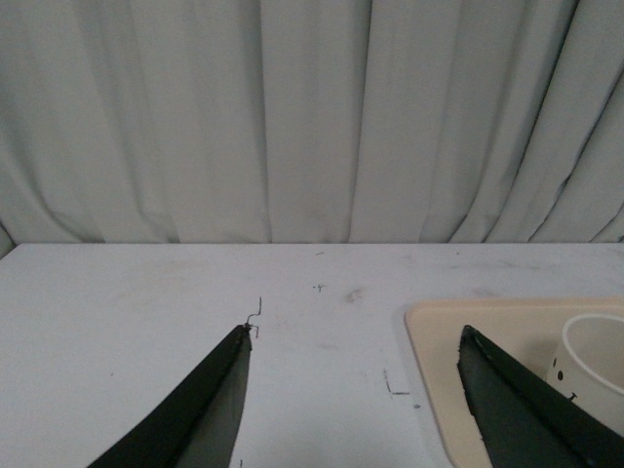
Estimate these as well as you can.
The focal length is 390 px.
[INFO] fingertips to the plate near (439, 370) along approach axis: 201 mm
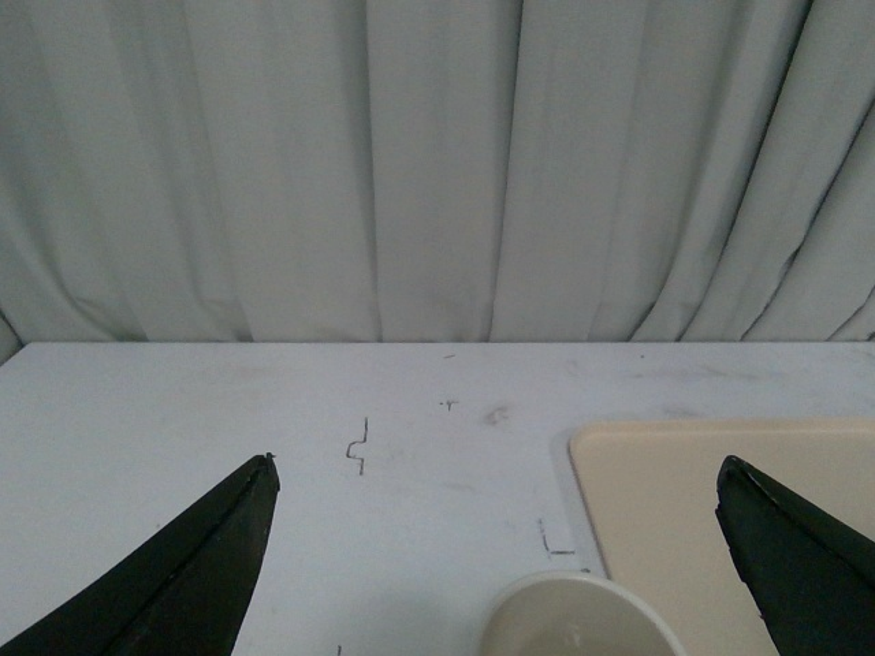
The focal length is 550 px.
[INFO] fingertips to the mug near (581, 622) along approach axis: 89 mm
